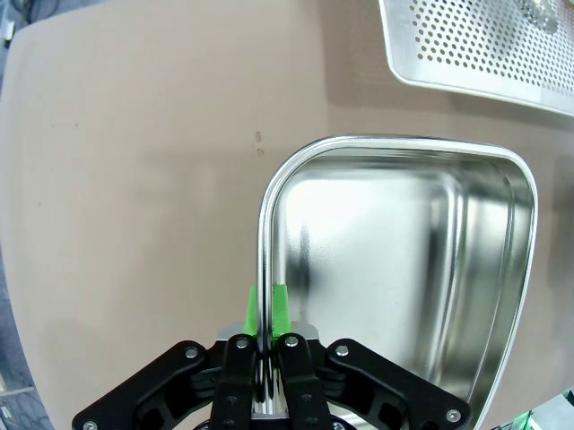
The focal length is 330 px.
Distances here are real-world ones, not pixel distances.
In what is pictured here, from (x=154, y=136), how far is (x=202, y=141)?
48mm

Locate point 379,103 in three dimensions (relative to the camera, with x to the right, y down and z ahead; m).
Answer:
(0.092, -0.114, 0.300)

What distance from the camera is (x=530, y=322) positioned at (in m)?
0.340

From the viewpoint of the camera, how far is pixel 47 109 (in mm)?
273

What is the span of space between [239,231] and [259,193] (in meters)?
0.041

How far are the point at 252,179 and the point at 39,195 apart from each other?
23.8 centimetres

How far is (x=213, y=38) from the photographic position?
11.07 inches

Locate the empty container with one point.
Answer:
(395,142)

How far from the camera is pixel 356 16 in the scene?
0.289 m

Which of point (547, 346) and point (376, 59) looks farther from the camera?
point (547, 346)

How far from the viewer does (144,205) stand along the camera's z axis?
0.961 feet

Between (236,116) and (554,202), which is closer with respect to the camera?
(236,116)

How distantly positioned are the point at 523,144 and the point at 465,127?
0.094 m

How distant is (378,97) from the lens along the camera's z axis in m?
0.299

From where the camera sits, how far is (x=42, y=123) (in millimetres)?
274

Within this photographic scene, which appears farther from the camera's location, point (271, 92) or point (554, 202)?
point (554, 202)

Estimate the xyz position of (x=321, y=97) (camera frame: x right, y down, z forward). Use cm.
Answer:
(3.3, -11.6, 29.5)

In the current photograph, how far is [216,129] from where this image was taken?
0.291 meters
